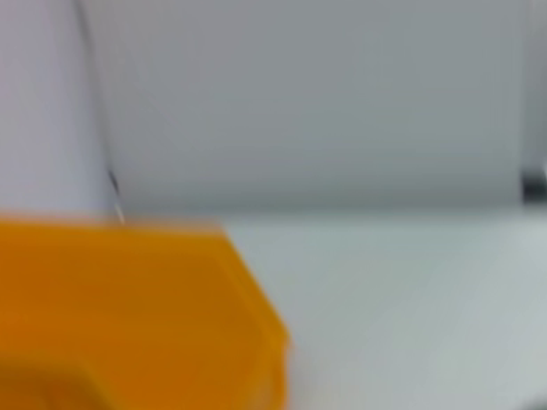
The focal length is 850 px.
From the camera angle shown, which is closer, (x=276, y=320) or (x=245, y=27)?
(x=276, y=320)

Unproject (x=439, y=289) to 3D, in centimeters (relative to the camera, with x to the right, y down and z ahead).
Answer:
(12.7, 6.5, 64.8)

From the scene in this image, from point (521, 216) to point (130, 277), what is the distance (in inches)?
17.64

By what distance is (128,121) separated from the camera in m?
0.830

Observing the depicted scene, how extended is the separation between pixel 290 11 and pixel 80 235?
1.172 ft

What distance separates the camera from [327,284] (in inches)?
26.64

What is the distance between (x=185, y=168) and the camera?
84.0 cm

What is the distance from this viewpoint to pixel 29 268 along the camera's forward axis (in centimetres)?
51.3

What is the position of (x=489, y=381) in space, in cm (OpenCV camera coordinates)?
(13.6, 11.2, 52.9)

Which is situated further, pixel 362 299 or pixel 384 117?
pixel 384 117

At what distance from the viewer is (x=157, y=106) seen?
81.9cm

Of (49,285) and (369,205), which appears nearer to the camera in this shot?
(49,285)

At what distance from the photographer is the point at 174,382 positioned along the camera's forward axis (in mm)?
504

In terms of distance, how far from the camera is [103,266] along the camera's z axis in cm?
49.4

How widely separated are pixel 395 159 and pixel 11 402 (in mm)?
505

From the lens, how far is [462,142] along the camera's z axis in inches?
31.08

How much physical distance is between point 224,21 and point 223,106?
0.259ft
